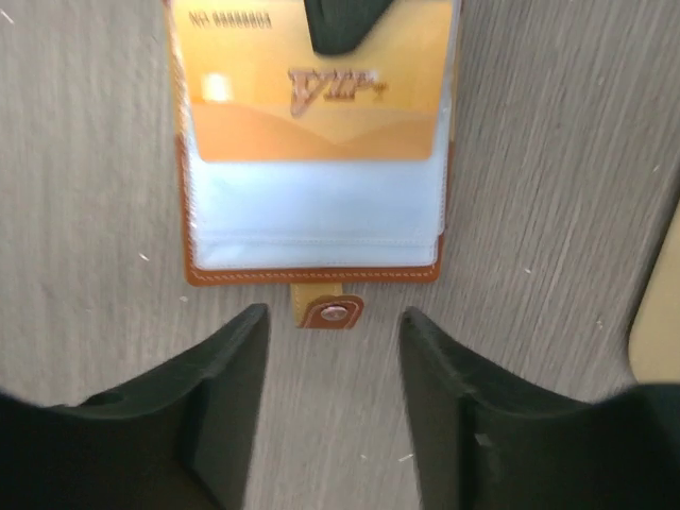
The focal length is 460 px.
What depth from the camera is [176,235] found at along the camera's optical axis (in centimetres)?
18.3

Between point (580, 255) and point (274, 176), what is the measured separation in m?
0.14

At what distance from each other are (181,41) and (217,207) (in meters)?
0.06

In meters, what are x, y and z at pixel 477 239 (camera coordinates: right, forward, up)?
(0.058, 0.194, 0.006)

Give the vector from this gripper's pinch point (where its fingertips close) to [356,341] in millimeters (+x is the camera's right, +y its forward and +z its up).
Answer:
(10, 56, -19)

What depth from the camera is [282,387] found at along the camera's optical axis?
21.0cm

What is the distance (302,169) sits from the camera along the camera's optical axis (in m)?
0.17

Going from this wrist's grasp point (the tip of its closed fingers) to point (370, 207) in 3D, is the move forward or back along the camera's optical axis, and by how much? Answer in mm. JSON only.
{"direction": "forward", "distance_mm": 23}

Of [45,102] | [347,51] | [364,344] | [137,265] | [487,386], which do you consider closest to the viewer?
[487,386]

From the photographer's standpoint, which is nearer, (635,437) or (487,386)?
(635,437)

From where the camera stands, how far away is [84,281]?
7.33 inches

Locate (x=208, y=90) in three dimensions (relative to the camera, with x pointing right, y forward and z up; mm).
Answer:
(-43, 149, 53)

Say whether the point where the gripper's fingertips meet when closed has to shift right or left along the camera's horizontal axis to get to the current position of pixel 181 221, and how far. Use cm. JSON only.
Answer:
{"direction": "left", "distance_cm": 5.6}

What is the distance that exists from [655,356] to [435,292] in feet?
0.31

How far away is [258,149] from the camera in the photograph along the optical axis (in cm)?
16.1

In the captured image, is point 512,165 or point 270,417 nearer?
point 512,165

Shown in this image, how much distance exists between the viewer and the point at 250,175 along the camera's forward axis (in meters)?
0.16

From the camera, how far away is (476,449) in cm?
6.4

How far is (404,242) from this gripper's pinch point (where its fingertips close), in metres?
0.05

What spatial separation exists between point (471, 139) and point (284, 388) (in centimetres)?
13.4

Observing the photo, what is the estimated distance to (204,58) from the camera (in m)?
0.14

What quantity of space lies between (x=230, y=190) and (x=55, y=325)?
99mm

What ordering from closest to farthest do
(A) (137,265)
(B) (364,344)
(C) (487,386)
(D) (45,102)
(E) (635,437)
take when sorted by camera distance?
(E) (635,437), (C) (487,386), (D) (45,102), (A) (137,265), (B) (364,344)

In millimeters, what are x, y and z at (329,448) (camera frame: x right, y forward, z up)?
(-5, 223, -95)

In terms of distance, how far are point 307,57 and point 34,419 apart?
131 mm

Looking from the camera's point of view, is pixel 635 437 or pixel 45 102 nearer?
pixel 635 437

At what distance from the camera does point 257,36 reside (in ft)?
0.46
